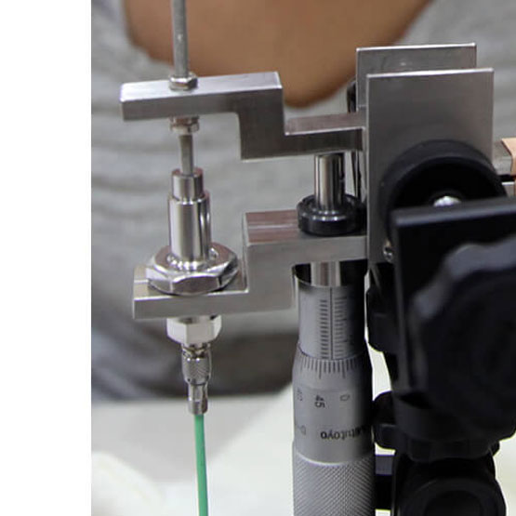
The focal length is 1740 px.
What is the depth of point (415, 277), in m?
0.379
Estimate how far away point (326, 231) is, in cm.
41.3
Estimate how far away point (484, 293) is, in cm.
35.4
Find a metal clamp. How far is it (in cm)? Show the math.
Position in the image: (250, 114)
Opposite edges: (123, 88), (360, 137)
Apparent span = √((360 - 123)² + (137 - 88)²) = 242 px
Physical span ≈ 5.6 cm
Distance from the camera = focal length · physical span / apparent span = 1740 · 5.6 / 242 = 40.3 cm
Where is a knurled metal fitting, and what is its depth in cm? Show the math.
Position in the image: (191, 276)
Opposite edges: (146, 276), (238, 268)
Apparent span = √((238 - 146)² + (276 - 268)²) = 92 px
Physical span ≈ 2.2 cm
Distance from the camera = focal length · physical span / apparent span = 1740 · 2.2 / 92 = 41.6 cm
